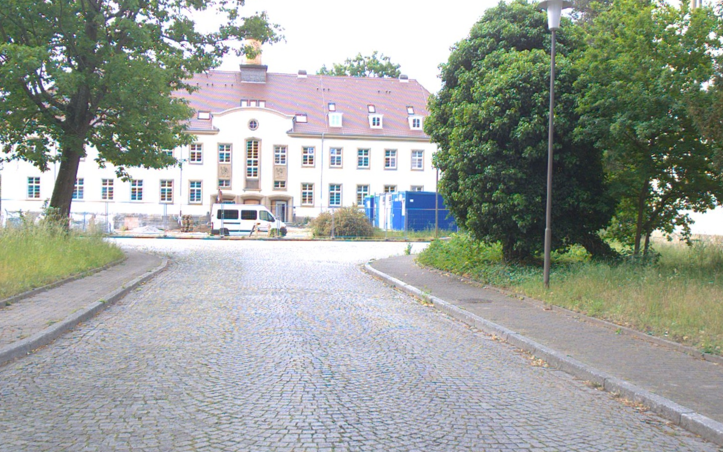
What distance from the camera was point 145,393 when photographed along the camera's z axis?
23.2 feet

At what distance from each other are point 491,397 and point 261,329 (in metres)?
4.70

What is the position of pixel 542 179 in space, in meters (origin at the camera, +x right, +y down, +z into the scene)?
(4.17, -1.02, 18.31)

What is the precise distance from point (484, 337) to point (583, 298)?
345cm

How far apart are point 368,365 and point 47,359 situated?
3.66 m

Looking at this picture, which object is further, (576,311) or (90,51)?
(90,51)

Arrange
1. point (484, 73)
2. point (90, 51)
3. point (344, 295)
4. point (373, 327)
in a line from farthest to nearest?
point (90, 51) → point (484, 73) → point (344, 295) → point (373, 327)

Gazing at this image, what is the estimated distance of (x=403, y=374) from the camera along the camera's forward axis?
8.10 metres

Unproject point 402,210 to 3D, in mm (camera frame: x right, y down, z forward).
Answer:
(2863, -1026, 56212)

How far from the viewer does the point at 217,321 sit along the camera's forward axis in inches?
479

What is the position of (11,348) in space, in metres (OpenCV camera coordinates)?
(-4.06, 1.36, 9.26)

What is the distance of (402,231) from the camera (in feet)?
179

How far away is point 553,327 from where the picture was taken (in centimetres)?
1181

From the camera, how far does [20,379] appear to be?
793 cm

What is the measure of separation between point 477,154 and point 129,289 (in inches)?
324

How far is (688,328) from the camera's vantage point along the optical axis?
34.2ft

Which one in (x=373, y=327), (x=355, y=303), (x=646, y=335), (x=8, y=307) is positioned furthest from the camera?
(x=355, y=303)

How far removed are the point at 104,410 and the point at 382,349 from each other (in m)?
3.74

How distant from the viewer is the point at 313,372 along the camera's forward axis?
8021 mm

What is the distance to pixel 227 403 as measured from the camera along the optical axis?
6.94 metres

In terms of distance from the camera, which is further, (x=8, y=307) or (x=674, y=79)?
(x=674, y=79)

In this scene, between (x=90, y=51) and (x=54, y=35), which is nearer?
(x=90, y=51)

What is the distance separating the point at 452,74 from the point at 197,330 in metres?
11.5
